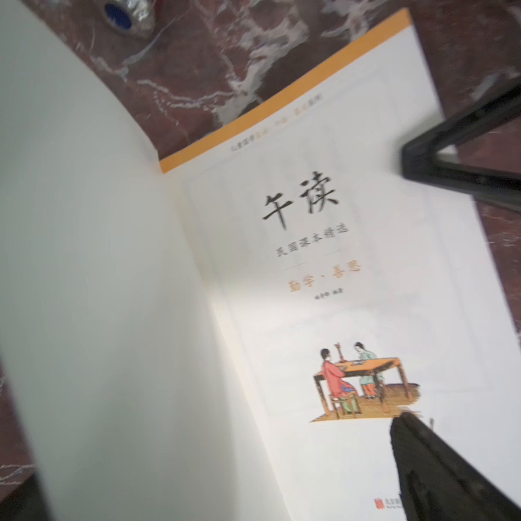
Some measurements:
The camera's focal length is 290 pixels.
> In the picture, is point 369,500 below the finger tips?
yes
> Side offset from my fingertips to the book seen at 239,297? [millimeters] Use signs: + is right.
-9
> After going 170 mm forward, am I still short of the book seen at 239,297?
no
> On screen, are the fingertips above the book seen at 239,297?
no
